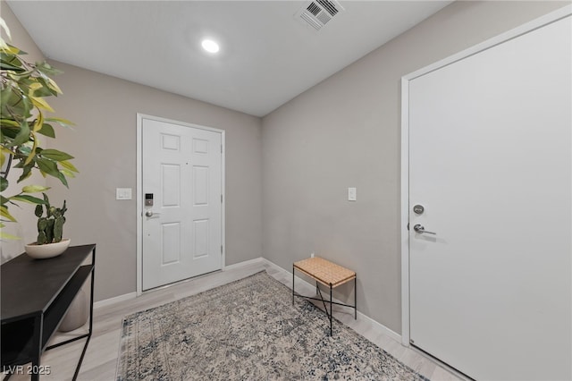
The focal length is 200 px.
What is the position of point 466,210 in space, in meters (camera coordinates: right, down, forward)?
(1.17, 0.13, 1.29)

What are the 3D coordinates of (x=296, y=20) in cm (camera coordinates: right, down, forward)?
(8, -125, 146)

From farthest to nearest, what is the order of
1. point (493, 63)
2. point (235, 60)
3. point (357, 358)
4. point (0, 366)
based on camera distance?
point (235, 60) → point (357, 358) → point (493, 63) → point (0, 366)

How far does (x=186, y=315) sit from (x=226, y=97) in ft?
8.31

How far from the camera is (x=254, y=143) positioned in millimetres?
3273

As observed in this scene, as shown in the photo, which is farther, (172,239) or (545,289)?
(172,239)

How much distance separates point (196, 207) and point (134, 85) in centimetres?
158

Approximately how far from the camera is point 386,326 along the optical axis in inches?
66.5

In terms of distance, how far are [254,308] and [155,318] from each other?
36.4 inches

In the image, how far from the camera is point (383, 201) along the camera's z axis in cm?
171

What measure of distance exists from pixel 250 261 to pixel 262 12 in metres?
3.04

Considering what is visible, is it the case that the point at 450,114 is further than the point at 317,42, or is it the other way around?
the point at 317,42

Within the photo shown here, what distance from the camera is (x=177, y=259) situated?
2.57 metres

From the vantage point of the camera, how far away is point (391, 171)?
5.45 ft

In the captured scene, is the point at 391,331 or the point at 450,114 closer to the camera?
the point at 450,114

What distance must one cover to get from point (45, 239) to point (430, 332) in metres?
2.74

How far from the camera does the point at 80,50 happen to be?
176 centimetres

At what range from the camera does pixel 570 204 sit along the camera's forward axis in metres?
0.99

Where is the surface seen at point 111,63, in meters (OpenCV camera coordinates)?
(-1.71, -1.24, 1.95)

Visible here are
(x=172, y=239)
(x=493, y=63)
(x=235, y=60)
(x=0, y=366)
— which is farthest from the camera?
(x=172, y=239)

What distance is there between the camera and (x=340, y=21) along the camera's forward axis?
4.83 feet

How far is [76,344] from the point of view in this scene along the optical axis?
158cm

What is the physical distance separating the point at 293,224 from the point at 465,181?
1834mm
